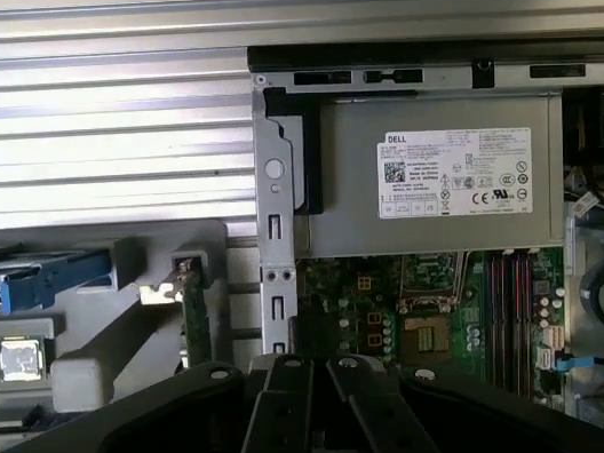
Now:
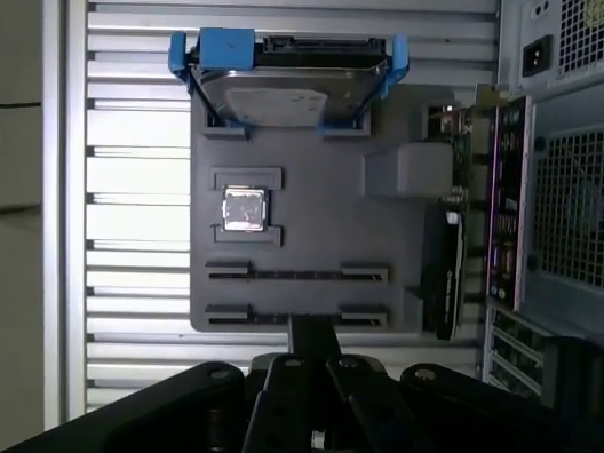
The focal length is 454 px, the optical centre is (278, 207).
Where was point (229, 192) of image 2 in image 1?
[4, 345]
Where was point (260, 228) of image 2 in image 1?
[38, 376]
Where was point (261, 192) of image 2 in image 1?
[35, 343]
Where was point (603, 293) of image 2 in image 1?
out of view
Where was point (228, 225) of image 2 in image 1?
[6, 376]
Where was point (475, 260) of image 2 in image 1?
hidden
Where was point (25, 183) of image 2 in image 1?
out of view
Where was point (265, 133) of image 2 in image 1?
hidden
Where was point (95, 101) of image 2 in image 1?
out of view
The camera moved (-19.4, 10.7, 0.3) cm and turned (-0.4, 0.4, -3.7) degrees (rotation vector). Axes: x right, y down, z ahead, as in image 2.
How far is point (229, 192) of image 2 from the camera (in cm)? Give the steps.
Same point in image 1: (4, 345)
Lens distortion: small
With the camera's turn undone = (4, 345) rotated by (0.4, -0.4, 3.7) degrees = (-8, 324)
Disparity in x = -8 - 229 = -237 px
Pixels from centre = -8 - 278 = -286 px
Depth = (focal length * move right - pixels from centre * move ahead) / disparity = (454 * (-19.4) - (-286) * 0.3) / (-237) = (-8807.6 - (-85.8)) / (-237) = -8721.8 / (-237) = 36.8 cm
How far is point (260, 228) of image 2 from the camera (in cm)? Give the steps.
Same point in image 1: (38, 376)
Lens distortion: small
With the camera's turn undone = (38, 376) rotated by (0.4, -0.4, 3.7) degrees = (24, 357)
Disparity in x = 24 - 260 = -236 px
Pixels from centre = 24 - 278 = -254 px
Depth = (focal length * move right - pixels from centre * move ahead) / disparity = (454 * (-19.4) - (-254) * 0.3) / (-236) = (-8807.6 - (-76.2)) / (-236) = -8731.4 / (-236) = 37.0 cm
